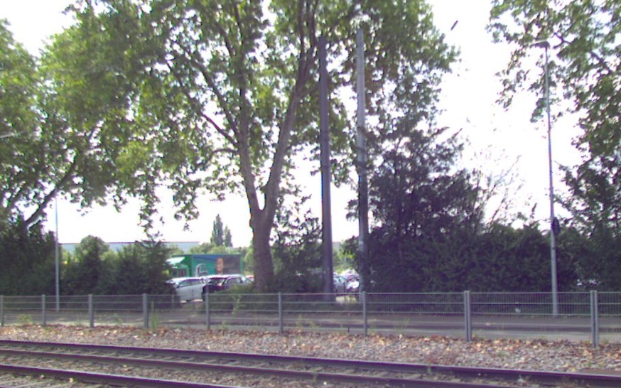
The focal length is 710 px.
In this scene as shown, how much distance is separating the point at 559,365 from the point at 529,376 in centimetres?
224

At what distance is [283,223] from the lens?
98.2 feet

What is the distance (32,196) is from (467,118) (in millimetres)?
26610

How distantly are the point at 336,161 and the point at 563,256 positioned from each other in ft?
55.1

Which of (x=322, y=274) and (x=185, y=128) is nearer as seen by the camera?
(x=322, y=274)

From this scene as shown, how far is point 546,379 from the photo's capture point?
9953 millimetres

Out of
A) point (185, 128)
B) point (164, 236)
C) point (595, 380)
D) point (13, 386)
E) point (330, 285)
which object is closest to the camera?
point (595, 380)

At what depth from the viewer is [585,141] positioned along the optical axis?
82.6ft

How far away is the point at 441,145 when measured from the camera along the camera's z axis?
84.5ft

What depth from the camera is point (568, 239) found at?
23077 millimetres

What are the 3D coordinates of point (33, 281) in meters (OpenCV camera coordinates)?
(-16.36, 5.05, 42.53)

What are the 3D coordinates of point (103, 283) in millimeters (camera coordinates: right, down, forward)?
(-10846, 4574, 37517)

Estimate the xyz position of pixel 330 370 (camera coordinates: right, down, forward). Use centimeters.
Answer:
(36, 304, 1237)

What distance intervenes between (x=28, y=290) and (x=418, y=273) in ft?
85.8

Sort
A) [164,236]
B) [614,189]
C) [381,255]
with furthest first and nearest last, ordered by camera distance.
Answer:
1. [164,236]
2. [381,255]
3. [614,189]

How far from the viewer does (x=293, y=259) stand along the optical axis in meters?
29.9

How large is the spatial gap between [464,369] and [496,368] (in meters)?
0.57

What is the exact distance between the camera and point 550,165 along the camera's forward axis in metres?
22.8

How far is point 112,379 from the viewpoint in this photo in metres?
13.2

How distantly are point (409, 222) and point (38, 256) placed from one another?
25.5 metres

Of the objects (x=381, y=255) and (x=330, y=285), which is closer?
(x=381, y=255)

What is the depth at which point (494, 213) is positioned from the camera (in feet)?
87.6

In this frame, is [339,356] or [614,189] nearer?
[339,356]
